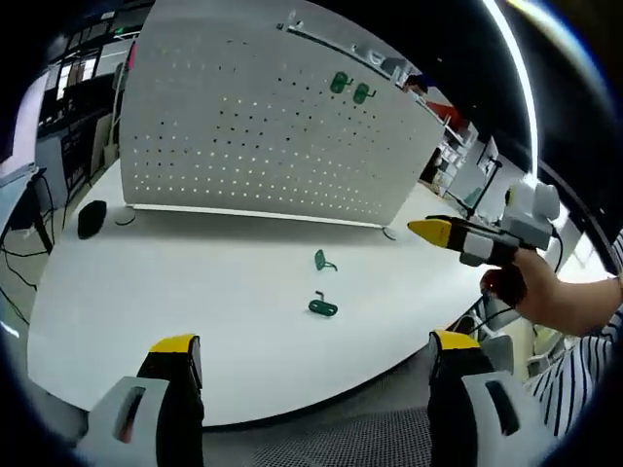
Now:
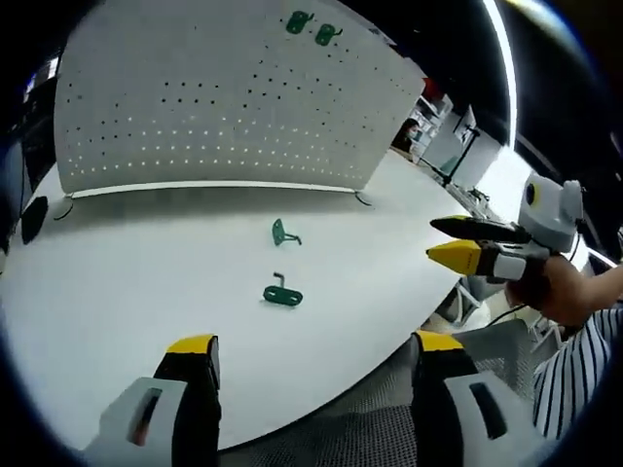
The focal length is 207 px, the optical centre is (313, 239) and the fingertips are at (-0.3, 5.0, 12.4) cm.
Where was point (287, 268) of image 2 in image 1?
[326, 288]
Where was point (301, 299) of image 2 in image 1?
[336, 310]
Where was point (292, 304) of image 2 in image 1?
[329, 314]
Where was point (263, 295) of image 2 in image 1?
[308, 306]
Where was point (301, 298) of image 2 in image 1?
[336, 310]
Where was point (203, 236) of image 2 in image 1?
[258, 258]
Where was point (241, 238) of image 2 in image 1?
[290, 263]
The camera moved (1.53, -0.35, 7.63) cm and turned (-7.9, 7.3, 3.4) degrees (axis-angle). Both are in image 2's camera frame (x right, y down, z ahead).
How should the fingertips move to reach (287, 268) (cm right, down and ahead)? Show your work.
Match in image 1: (326, 288)
Lens distortion: small
With the camera's turn undone = (326, 288) rotated by (7.9, -7.3, -3.4) degrees = (302, 259)
Parallax in x = 302 − 287 = 15 px
Pixels from centre = 302 − 313 = -11 px
Depth = (focal length × move right − pixels from centre × move ahead) / parallax = (207 × 1.53 − (-11) × 7.63) / 15 = (316.71 − (-83.93)) / 15 = 400.64 / 15 = 26.7 cm
Right of the camera = (x − centre x) × depth / focal length = (287 − 313) × 26.7 / 207 = -3.4 cm
Down from the camera = (y − centre y) × depth / focal length = (268 − 239) × 26.7 / 207 = 3.7 cm
Offset = (right, down, depth) − fingertips = (-3.4, 3.7, 26.7) − (-0.3, 5.0, 12.4) = (-3.1, -1.3, 14.3) cm
Would the fingertips close on that exact spot? no
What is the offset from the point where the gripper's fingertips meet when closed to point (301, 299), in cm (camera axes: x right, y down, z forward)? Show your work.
Match in image 1: (336, 310)
Lens distortion: too large to triangulate
Depth by eye ≈ 23.1 cm
Right of the camera = (x − centre x) × depth / focal length = (301 − 313) × 23.1 / 207 = -1.3 cm
Down from the camera = (y − centre y) × depth / focal length = (299 − 239) × 23.1 / 207 = 6.7 cm
Offset = (right, down, depth) − fingertips = (-1.3, 6.7, 23.1) − (-0.3, 5.0, 12.4) = (-1.0, 1.7, 10.7) cm
Would the fingertips close on that exact spot? no
